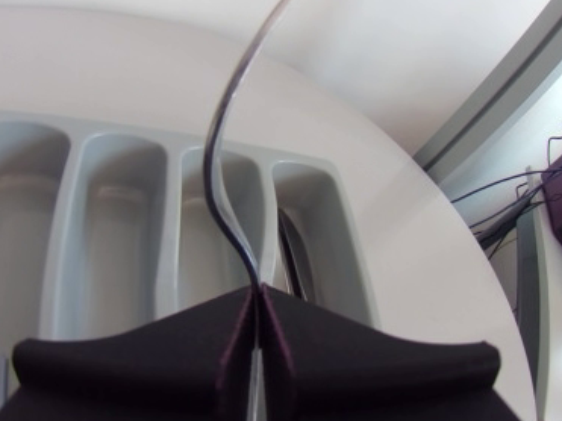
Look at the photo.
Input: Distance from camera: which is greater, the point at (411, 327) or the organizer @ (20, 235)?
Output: The point at (411, 327)
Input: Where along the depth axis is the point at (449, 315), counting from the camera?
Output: ~330 mm
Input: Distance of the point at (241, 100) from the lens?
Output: ~379 mm
